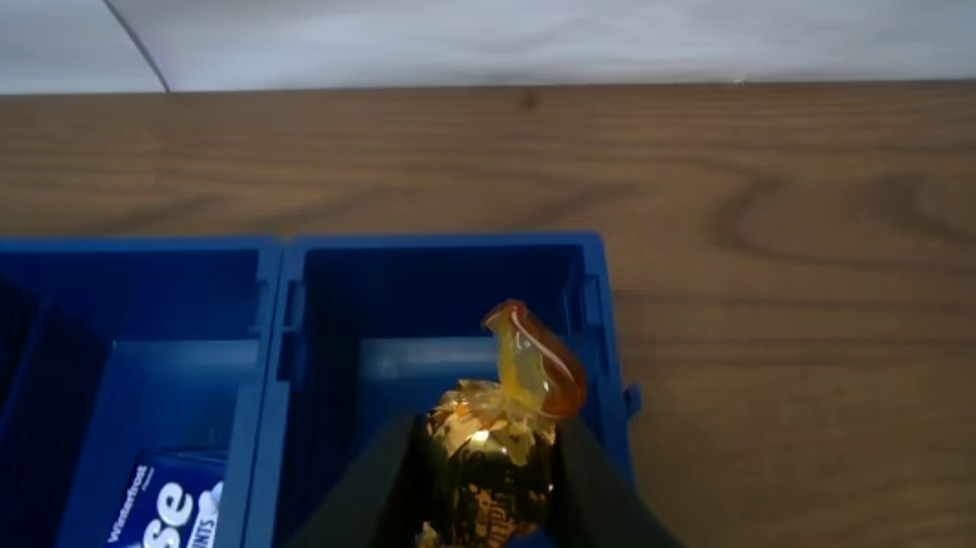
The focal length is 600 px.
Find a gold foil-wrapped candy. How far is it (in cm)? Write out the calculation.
Pixel: (492, 417)
Endpoints: (429, 412), (551, 451)
Size in the image = sqrt((551 - 429)^2 + (451 - 412)^2) = 128 px
True size ≈ 1.8 cm
Depth = focal length * true size / size in the image = 600 * 1.8 / 128 = 8.4 cm
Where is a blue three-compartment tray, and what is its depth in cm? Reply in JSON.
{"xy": [111, 350], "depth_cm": 23.9}
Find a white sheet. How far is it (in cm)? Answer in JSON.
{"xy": [19, 31], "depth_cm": 25.7}
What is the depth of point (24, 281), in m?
0.19
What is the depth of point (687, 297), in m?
0.27
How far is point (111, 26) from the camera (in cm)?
26.2
